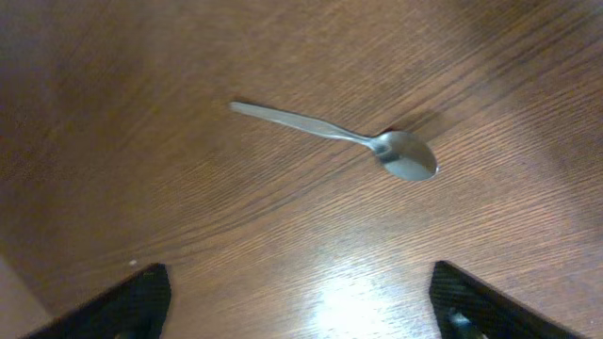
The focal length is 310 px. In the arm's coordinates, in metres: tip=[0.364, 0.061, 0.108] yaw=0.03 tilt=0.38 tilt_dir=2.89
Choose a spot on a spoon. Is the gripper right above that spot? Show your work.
Spoon: at (405, 154)
Spot straight below the gripper: (366, 164)
Offset right in the picture: about 0.023 m
Offset up in the picture: about 0.010 m
Picture right, in the arm's axes = (cos(yaw), sin(yaw)) = (cos(0.03), sin(0.03)) = (1.000, 0.030)
Picture up, in the arm's axes = (-sin(yaw), cos(yaw)) = (-0.030, 1.000)
Move = offset right * picture right + offset up * picture up = 0.023 * (1.000, 0.030) + 0.010 * (-0.030, 1.000) = (0.023, 0.011) m
Goal = tip + move = (0.364, 0.061) + (0.023, 0.011) = (0.387, 0.072) m
Distance to move = sqrt(0.023^2 + 0.011^2) = 0.025 m
Lined up (within 0.02 m)? 0.025 >= 0.02, so no
